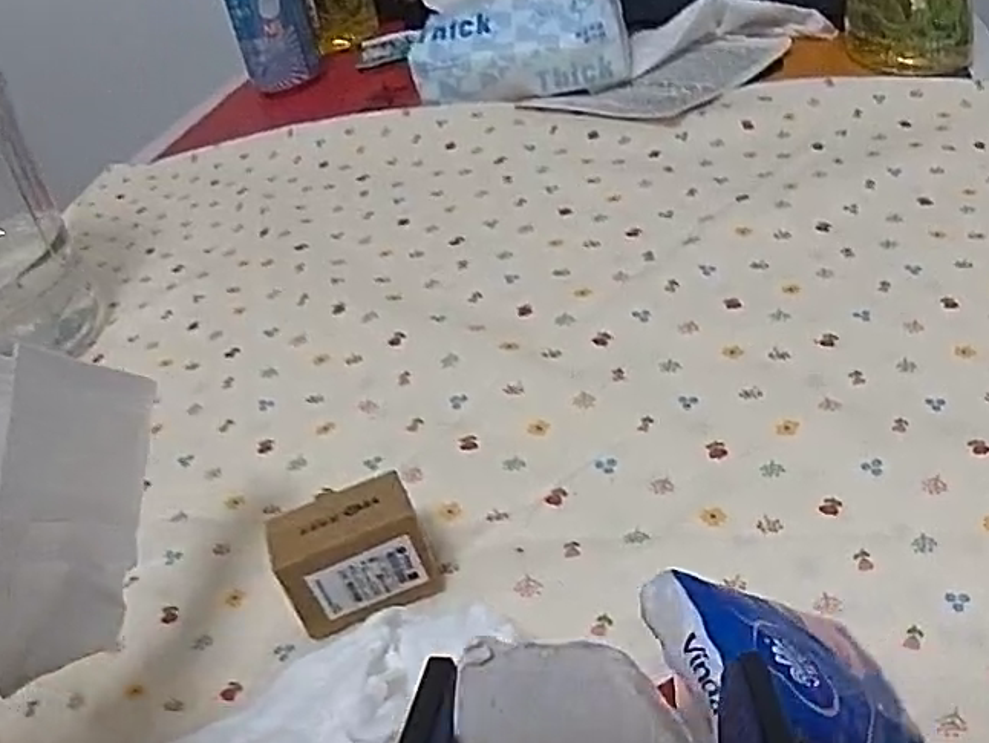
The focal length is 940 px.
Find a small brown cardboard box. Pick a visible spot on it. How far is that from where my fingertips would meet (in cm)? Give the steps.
Where the fingertips would meet: at (594, 695), depth ≈ 12.9 cm
Small brown cardboard box: at (351, 558), depth ≈ 26.9 cm
Ahead = object depth - fingertip depth = 26.9 - 12.9 = 14.0 cm
Right of the fingertips ≈ -7.0 cm
Down from the fingertips ≈ -0.1 cm
Distance = √(ahead² + right² + down²) = √(14.0² + (-7.0)² + (-0.1)²) = 15.7 cm
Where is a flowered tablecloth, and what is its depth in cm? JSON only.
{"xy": [666, 337], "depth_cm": 37.0}
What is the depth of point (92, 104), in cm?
115.3
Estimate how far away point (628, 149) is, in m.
0.507
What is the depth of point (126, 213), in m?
0.593
